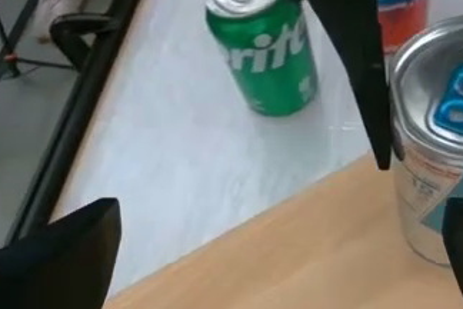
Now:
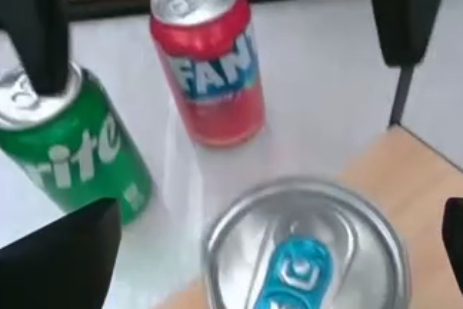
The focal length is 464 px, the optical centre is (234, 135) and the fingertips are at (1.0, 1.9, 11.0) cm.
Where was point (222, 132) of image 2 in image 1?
[387, 39]
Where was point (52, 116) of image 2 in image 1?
[259, 10]
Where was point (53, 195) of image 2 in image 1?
[240, 80]
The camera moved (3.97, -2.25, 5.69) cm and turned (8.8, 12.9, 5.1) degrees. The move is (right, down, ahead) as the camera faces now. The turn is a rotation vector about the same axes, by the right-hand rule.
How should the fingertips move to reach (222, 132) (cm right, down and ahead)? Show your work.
In image 1: (387, 39)
Lens distortion: small
With the camera's turn undone = (387, 39) rotated by (-8.8, -12.9, -5.1) degrees = (270, 107)
Shift in x = 270 - 222 = 48 px
Pixels from centre = 270 - 234 = 36 px
Depth = (focal length * move right - pixels from centre * move ahead) / shift = (464 * 3.97 - 36 * 5.69) / 48 = (1842.08 - 204.84) / 48 = 1637.24 / 48 = 34.1 cm
Right of the camera = (x - centre x) * depth / focal length = (222 - 234) * 34.1 / 464 = -0.9 cm
Down from the camera = (y - centre y) * depth / focal length = (132 - 135) * 34.1 / 464 = -0.2 cm
From the fingertips = (right, down, depth) - fingertips = (-0.9, -0.2, 34.1) - (1.0, 1.9, 11.0) = (-1.9, -2.1, 23.1) cm
Is that point where the fingertips would close? no
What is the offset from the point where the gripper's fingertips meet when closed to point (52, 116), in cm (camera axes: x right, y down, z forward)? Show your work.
In image 1: (259, 10)
Lens distortion: small
With the camera's turn undone = (259, 10) rotated by (-8.8, -12.9, -5.1) degrees = (146, 86)
Shift in x = 146 - 52 = 94 px
Pixels from centre = 146 - 234 = -88 px
Depth = (focal length * move right - pixels from centre * move ahead) / shift = (464 * 3.97 - (-88) * 5.69) / 94 = (1842.08 - (-500.72)) / 94 = 2342.8 / 94 = 24.9 cm
Right of the camera = (x - centre x) * depth / focal length = (52 - 234) * 24.9 / 464 = -9.8 cm
Down from the camera = (y - centre y) * depth / focal length = (116 - 135) * 24.9 / 464 = -1.0 cm
From the fingertips = (right, down, depth) - fingertips = (-9.8, -1.0, 24.9) - (1.0, 1.9, 11.0) = (-10.8, -2.9, 13.9) cm
Is that point where the fingertips would close? no
